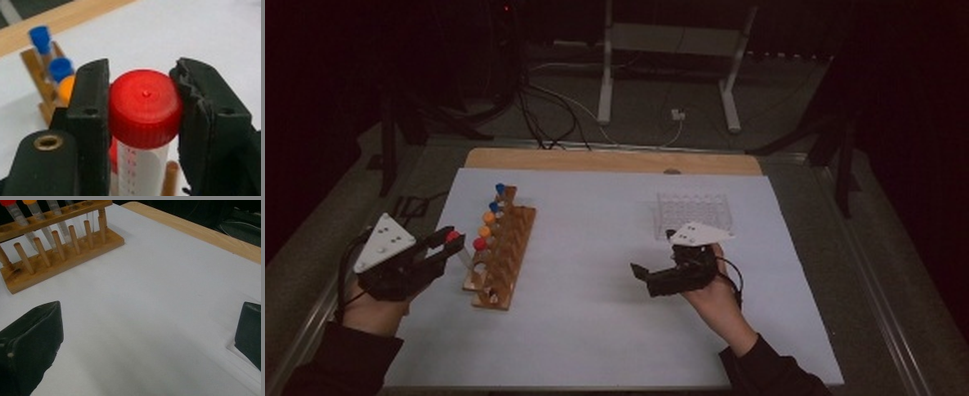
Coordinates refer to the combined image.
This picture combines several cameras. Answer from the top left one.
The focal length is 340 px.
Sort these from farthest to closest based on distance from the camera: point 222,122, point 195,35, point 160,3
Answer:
point 160,3 > point 195,35 > point 222,122

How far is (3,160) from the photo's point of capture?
0.33 meters

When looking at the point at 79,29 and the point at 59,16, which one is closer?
the point at 79,29

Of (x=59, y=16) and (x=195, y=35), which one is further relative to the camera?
(x=59, y=16)

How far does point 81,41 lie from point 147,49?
0.09 m

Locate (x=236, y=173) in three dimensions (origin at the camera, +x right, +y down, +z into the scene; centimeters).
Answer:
(2.4, 1.7, 7.9)

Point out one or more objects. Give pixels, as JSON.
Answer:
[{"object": "red-capped tube", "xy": [142, 125]}]

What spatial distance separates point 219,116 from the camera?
74 mm

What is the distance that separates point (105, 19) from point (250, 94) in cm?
22.9

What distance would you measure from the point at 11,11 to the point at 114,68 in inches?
54.79

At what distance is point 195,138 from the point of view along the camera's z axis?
3.33 inches

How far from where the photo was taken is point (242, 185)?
0.253ft

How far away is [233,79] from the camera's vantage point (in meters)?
0.39

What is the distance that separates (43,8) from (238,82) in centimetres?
147.0

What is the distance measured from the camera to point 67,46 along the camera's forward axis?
45.2 cm

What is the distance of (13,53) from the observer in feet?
1.47

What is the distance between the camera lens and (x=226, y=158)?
78 mm

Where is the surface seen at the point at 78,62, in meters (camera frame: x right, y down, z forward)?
(-0.066, -0.045, 0.427)
